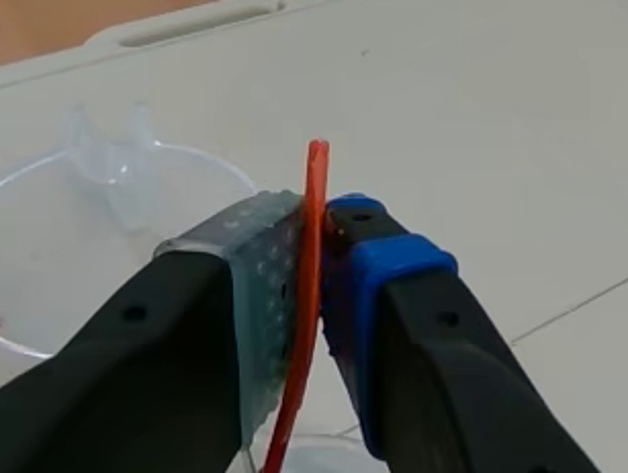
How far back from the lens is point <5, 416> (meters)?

0.074 m

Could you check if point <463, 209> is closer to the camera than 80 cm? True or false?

true

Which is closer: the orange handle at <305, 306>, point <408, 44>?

the orange handle at <305, 306>

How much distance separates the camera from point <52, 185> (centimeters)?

38.5 cm

